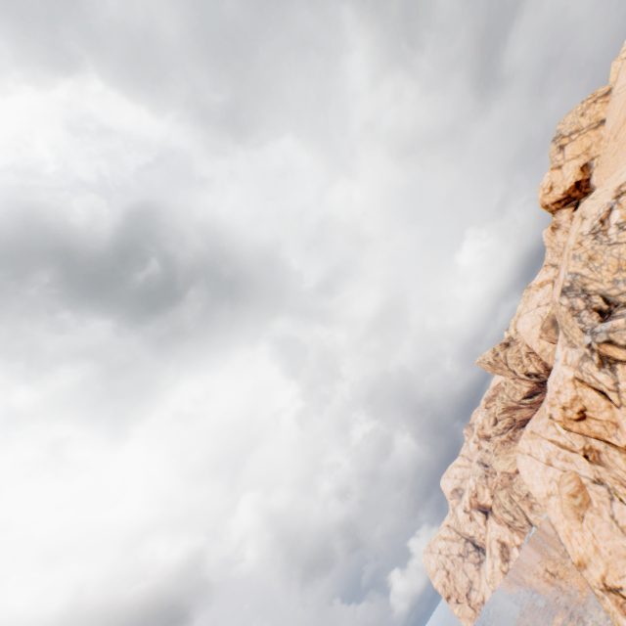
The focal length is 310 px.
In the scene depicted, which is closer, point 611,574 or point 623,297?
point 623,297

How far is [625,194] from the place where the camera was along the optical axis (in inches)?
819

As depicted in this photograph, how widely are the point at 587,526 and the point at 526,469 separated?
8.52m

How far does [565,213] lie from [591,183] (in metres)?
3.94

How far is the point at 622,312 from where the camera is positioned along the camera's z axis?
20438mm

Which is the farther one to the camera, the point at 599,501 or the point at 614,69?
the point at 614,69

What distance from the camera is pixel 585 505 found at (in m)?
38.2

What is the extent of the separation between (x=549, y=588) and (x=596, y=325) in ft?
292

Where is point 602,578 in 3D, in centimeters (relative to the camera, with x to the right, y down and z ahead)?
(3394, 3118, 3675)

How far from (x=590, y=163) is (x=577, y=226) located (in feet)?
66.3

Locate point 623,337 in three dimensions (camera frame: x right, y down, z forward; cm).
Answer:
(1991, 160, 2006)

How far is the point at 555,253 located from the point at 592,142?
14.9 metres

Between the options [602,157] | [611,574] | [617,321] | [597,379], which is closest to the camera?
[617,321]

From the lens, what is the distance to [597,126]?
36.7 m

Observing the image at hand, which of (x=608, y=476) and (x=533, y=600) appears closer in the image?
(x=608, y=476)

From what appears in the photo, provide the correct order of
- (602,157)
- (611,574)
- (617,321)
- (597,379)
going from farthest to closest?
(611,574)
(602,157)
(597,379)
(617,321)

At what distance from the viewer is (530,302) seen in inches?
1999

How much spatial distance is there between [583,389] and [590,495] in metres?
24.2

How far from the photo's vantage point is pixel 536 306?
48719 mm

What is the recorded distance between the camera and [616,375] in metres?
21.4

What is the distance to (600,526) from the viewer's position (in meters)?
37.0

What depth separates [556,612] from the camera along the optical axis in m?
62.2

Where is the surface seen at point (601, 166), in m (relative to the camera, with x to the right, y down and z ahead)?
(28.89, -14.67, 31.39)
